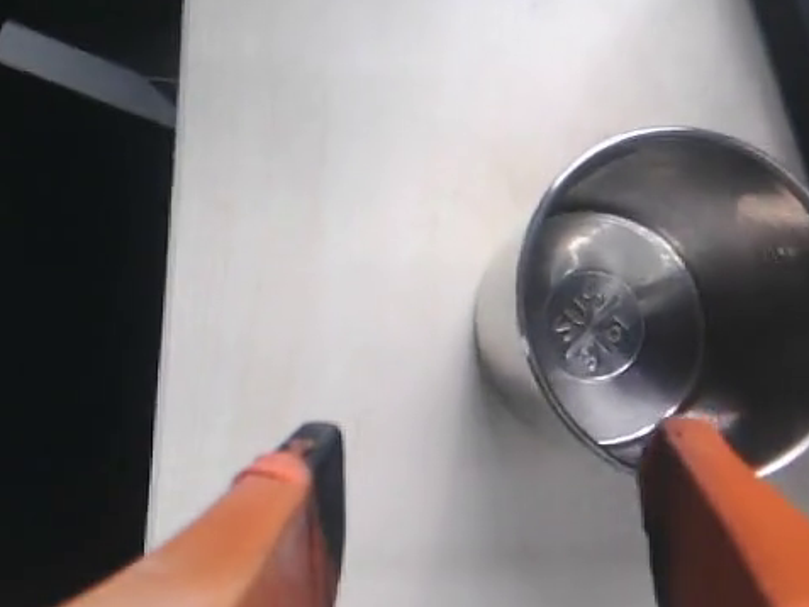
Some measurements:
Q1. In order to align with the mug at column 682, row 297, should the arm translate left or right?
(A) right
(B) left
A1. (A)

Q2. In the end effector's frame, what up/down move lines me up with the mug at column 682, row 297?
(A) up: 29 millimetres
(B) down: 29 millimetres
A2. (B)

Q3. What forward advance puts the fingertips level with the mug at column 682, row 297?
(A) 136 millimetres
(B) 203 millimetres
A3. (A)

